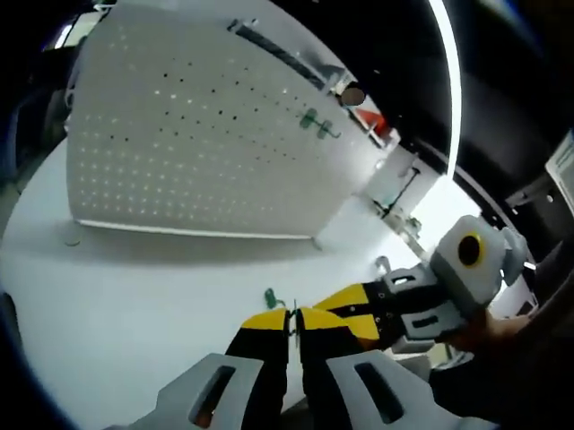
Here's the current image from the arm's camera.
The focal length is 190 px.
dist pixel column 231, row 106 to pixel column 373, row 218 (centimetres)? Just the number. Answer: 166.5
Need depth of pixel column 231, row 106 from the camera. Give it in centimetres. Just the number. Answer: 24.1
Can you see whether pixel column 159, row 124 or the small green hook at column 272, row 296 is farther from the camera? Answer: small green hook at column 272, row 296
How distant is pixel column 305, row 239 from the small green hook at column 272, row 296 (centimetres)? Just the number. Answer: 31.1
